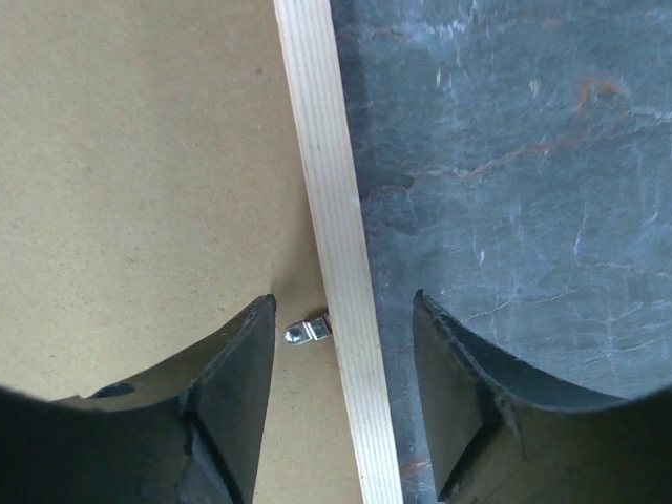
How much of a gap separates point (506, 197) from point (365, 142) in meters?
0.055

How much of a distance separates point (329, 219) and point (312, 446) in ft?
0.313

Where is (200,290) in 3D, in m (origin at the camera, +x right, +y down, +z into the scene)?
(-0.048, 0.013, 0.161)

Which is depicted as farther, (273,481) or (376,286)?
(273,481)

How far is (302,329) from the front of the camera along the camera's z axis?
16.7 centimetres

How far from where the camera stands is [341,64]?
14.6 cm

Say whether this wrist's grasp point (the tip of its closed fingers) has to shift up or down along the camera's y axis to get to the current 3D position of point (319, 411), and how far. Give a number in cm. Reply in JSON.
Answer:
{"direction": "down", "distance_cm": 4.6}

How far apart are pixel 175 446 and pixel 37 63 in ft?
0.431

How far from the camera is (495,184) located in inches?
6.27

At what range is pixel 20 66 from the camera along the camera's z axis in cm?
13.8

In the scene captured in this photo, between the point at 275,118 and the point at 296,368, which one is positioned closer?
the point at 275,118

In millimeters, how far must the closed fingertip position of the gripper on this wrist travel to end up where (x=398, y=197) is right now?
42

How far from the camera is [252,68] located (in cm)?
14.1

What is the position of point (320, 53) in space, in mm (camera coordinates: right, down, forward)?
(-5, -61, 139)

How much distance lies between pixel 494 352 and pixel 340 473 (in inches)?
4.86

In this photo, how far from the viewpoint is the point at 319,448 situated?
0.606 feet

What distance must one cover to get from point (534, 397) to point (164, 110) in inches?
5.14

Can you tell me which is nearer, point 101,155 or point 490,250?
point 101,155

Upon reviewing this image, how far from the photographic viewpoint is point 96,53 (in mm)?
137

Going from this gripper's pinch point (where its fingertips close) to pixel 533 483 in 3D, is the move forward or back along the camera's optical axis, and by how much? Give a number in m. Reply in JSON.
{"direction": "back", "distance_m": 0.093}

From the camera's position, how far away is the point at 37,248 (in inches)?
6.03

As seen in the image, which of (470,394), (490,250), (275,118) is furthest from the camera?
(490,250)

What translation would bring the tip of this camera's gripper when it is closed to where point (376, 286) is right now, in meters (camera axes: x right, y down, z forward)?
(0.012, -0.005, 0.019)

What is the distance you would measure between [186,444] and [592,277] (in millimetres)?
162

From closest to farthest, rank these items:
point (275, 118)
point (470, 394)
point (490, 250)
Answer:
point (470, 394) → point (275, 118) → point (490, 250)

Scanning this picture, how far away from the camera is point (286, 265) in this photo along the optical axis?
0.161 metres

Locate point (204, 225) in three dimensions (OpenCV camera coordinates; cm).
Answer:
(-4.4, -0.9, 15.4)
